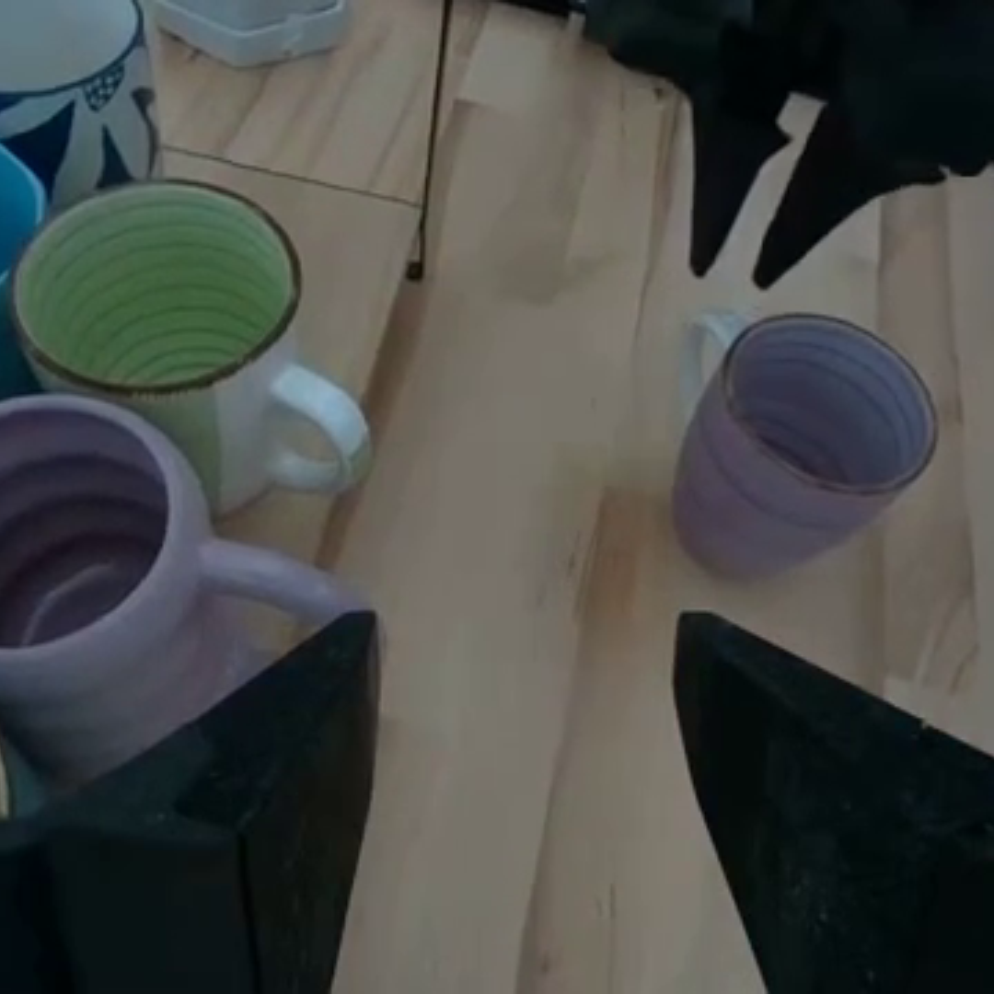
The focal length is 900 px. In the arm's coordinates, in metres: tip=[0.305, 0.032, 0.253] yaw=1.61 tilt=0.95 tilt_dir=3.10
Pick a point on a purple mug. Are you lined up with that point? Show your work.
Purple mug: pixel (813, 418)
Spot straight below the gripper: (410, 961)
Gap right in the image ≈ 0.168 m
Gap up in the image ≈ 0.211 m
Image right, in the arm's axes = (cos(yaw), sin(yaw)) = (cos(1.61), sin(1.61)) = (-0.039, 0.999)
Image up, in the arm's axes = (-sin(yaw), cos(yaw)) = (-0.999, -0.039)
Move = gap right × image right + gap up × image up = 0.168 × (-0.039, 0.999) + 0.211 × (-0.999, -0.039) = (-0.217, 0.160) m
Goal = tip + move = (0.305, 0.032) + (-0.217, 0.160) = (0.088, 0.192) m
Distance to move = √((-0.217)² + 0.160²) = 0.270 m
Lined up (within 0.02 m)? 0.270 ≥ 0.02, so no
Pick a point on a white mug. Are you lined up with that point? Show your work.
White mug: pixel (156, 277)
Spot straight below the gripper: (410, 961)
Gap right in the image ≈ -0.102 m
Gap up in the image ≈ 0.189 m
Image right, in the arm's axes = (cos(yaw), sin(yaw)) = (cos(1.61), sin(1.61)) = (-0.039, 0.999)
Image up, in the arm's axes = (-sin(yaw), cos(yaw)) = (-0.999, -0.039)
Move = gap right × image right + gap up × image up = -0.102 × (-0.039, 0.999) + 0.189 × (-0.999, -0.039) = (-0.185, -0.109) m
Goal = tip + move = (0.305, 0.032) + (-0.185, -0.109) = (0.120, -0.077) m
Distance to move = √((-0.185)² + (-0.109)²) = 0.215 m
Lined up (within 0.02 m)? 0.215 ≥ 0.02, so no
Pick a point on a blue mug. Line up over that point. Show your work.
Blue mug: pixel (15, 70)
Spot straight below the gripper: (410, 961)
Gap right in the image ≈ -0.158 m
Gap up in the image ≈ 0.255 m
Image right, in the arm's axes = (cos(yaw), sin(yaw)) = (cos(1.61), sin(1.61)) = (-0.039, 0.999)
Image up, in the arm's axes = (-sin(yaw), cos(yaw)) = (-0.999, -0.039)
Move = gap right × image right + gap up × image up = -0.158 × (-0.039, 0.999) + 0.255 × (-0.999, -0.039) = (-0.249, -0.168) m
Goal = tip + move = (0.305, 0.032) + (-0.249, -0.168) = (0.056, -0.136) m
Distance to move = √((-0.249)² + (-0.168)²) = 0.300 m
Lined up already (within 0.02 m)? 0.300 ≥ 0.02, so no
